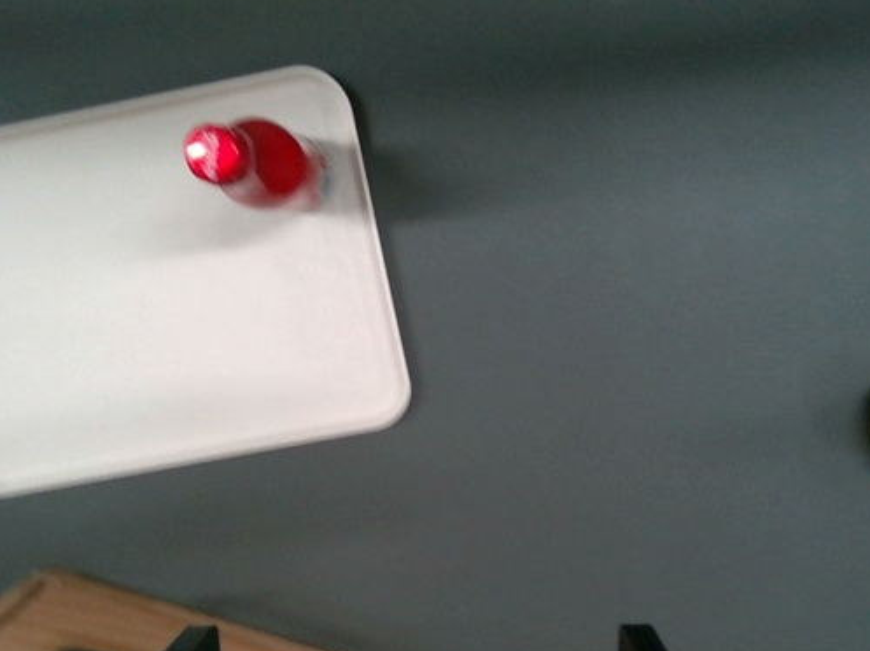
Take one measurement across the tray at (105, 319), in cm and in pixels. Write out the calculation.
Actual span ≈ 27.0 cm
Edge pixels: (99, 108), (172, 466)
Apparent span = √((172 - 99)² + (466 - 108)²) = 365 px
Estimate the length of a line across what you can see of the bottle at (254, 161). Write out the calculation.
Actual span ≈ 4.5 cm
Edge pixels: (252, 205), (256, 119)
Apparent span = √((256 - 252)² + (205 - 119)²) = 86 px
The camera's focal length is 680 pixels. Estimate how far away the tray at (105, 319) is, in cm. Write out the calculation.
Depth = focal length · actual span / apparent span = 680 · 27.0 / 365 = 50.3 cm
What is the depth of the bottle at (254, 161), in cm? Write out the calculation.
Depth = focal length · actual span / apparent span = 680 · 4.5 / 86 = 35.6 cm
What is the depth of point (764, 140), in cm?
48.4
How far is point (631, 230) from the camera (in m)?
0.500
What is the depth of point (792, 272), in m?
0.511
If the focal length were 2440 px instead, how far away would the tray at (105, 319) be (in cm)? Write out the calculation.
Depth = focal length · actual span / apparent span = 2440 · 27.0 / 365 = 180.5 cm
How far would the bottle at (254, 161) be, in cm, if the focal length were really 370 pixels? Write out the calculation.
Depth = focal length · actual span / apparent span = 370 · 4.5 / 86 = 19.4 cm
